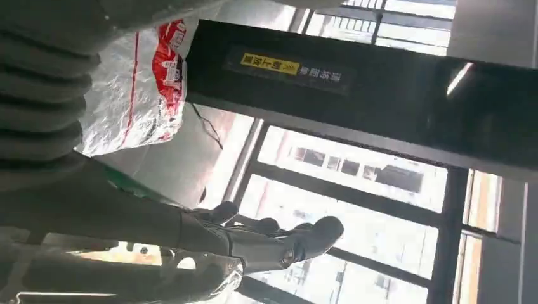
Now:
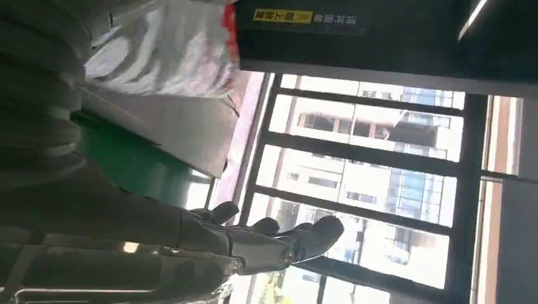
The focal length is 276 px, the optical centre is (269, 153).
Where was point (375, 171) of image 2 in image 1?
[360, 212]
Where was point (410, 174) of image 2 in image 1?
[393, 220]
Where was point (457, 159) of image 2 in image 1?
[439, 210]
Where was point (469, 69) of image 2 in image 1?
[446, 141]
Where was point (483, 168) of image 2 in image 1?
[464, 222]
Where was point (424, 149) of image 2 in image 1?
[409, 195]
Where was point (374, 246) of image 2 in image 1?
[351, 291]
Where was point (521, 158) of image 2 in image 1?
[500, 217]
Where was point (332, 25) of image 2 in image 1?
[317, 79]
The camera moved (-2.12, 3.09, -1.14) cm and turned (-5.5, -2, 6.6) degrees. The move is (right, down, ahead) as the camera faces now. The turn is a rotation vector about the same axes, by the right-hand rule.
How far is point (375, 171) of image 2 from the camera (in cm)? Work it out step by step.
Match in image 1: (360, 212)
Lens distortion: small
With the camera's turn undone = (360, 212) rotated by (5.5, 2, -6.6) degrees = (374, 174)
Disparity in y = 174 - 171 = 3 px, too small to triangulate
Depth: about 192.7 cm
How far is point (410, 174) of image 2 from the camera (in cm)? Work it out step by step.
Match in image 1: (393, 220)
Lens distortion: small
With the camera's turn undone = (393, 220) rotated by (5.5, 2, -6.6) degrees = (408, 178)
Disparity in y = 178 - 174 = 4 px, too small to triangulate
Depth: about 186.0 cm
